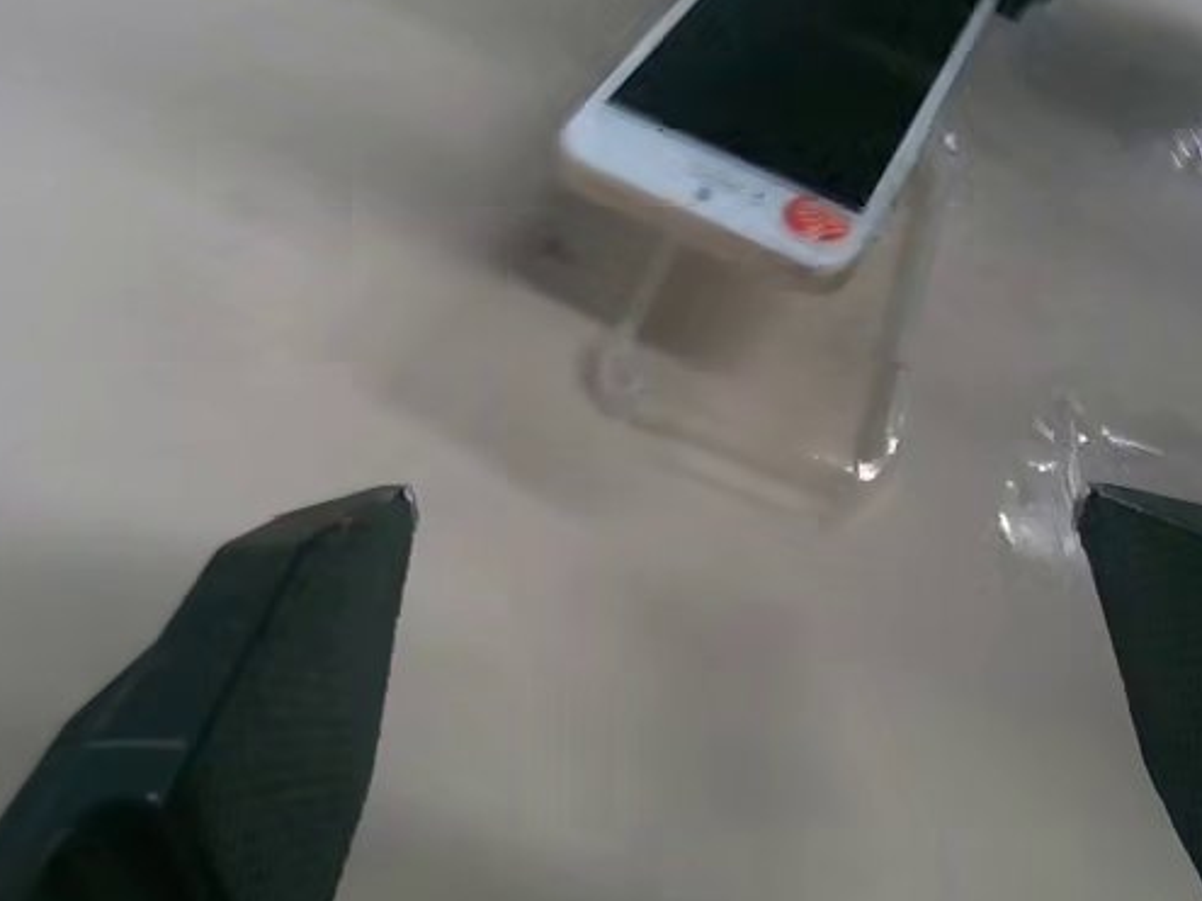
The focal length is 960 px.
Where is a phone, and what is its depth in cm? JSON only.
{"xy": [763, 125], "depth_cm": 18.5}
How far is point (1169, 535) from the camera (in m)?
0.084
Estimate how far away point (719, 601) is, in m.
0.161
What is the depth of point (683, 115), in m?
0.183
